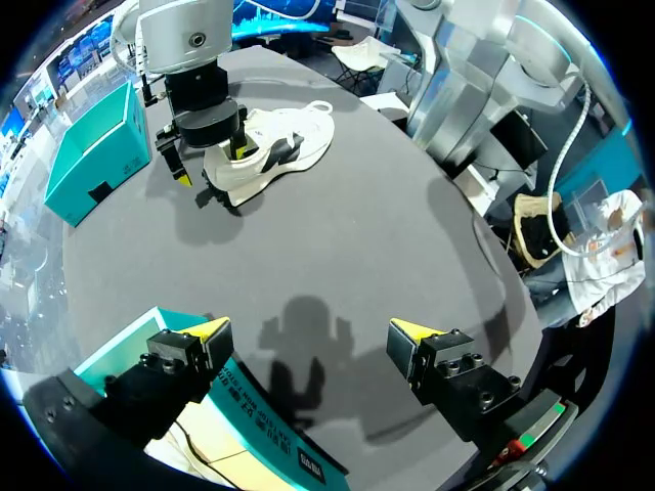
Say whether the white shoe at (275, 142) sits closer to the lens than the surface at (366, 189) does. yes
